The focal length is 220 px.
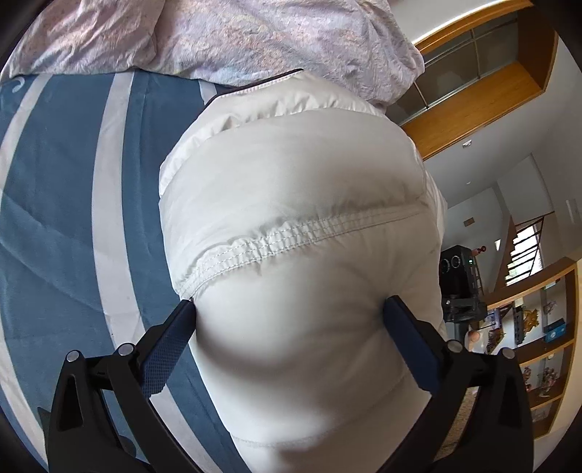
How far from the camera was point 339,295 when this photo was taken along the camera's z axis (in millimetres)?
96

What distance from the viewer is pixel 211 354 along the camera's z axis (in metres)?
0.097

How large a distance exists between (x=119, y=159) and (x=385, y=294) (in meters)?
0.228

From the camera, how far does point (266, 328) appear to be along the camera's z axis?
0.294 feet

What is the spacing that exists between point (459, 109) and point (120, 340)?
1.735 m

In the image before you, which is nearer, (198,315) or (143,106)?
(198,315)

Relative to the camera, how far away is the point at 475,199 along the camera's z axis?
131.14 inches

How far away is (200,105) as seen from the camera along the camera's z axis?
23.9cm

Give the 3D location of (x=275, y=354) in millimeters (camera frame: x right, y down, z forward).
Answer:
(-6, 52, 88)

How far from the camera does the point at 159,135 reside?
18.6cm

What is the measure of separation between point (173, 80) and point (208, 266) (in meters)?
0.284

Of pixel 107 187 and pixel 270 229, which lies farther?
pixel 107 187

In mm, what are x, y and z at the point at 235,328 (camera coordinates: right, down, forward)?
(-24, 41, 92)

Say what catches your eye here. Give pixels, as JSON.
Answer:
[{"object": "quilt", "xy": [254, 32]}]

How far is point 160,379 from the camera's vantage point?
64 millimetres

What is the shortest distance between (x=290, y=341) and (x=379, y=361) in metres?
0.049

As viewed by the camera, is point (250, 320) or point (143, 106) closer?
point (250, 320)

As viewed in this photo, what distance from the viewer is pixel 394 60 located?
13.06 inches
